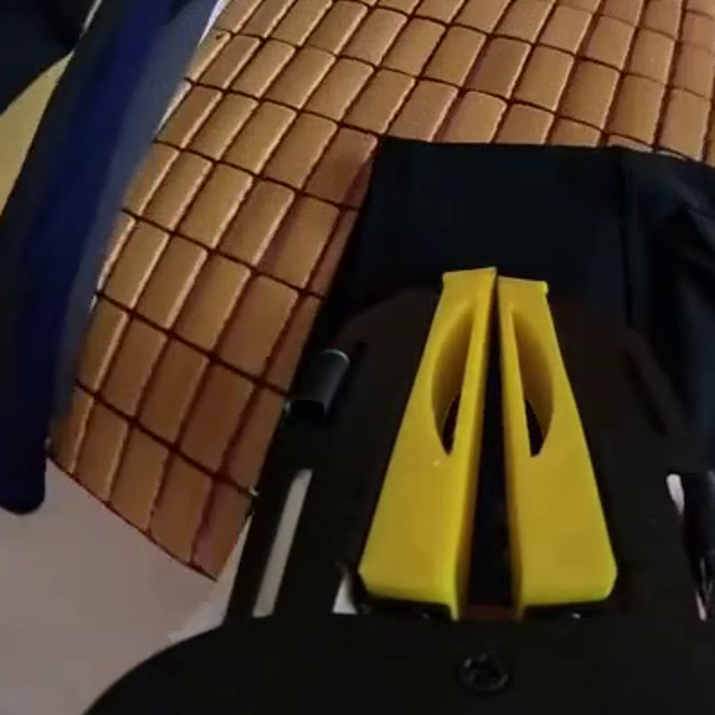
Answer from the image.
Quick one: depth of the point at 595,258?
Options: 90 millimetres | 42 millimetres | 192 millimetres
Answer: 192 millimetres
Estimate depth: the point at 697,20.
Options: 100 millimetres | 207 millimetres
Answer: 207 millimetres
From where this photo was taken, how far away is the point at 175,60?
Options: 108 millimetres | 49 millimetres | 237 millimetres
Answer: 237 millimetres
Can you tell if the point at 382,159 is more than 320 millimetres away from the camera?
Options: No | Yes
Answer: No
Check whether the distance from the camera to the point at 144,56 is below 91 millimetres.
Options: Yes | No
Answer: No
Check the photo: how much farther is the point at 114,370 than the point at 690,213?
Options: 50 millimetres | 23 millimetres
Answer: 50 millimetres
